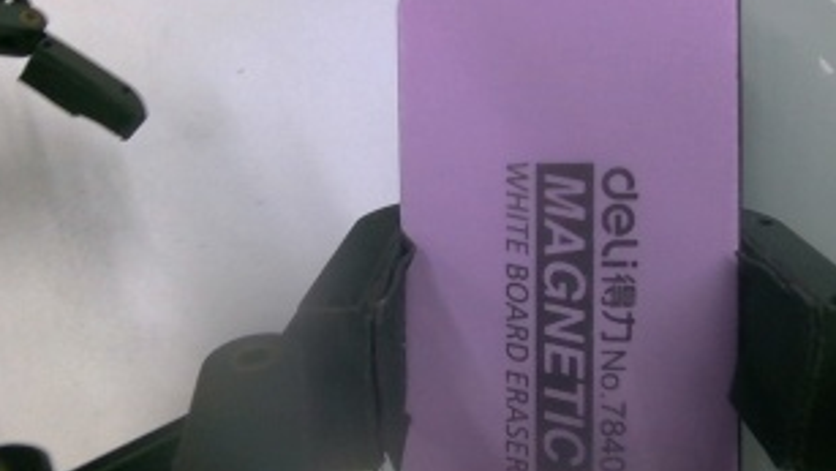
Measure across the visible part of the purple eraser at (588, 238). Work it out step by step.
True size ≈ 4.7 cm
Endpoints: (412, 238), (736, 238)
Apparent size = 736 − 412 = 324 px
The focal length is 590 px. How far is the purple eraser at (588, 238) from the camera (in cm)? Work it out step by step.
Depth = focal length × true size / apparent size = 590 × 4.7 / 324 = 8.6 cm
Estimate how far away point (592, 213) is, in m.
0.086
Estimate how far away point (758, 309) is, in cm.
7.9
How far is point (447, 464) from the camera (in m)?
0.089
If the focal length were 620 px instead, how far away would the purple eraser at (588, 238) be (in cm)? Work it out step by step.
Depth = focal length × true size / apparent size = 620 × 4.7 / 324 = 9.0 cm
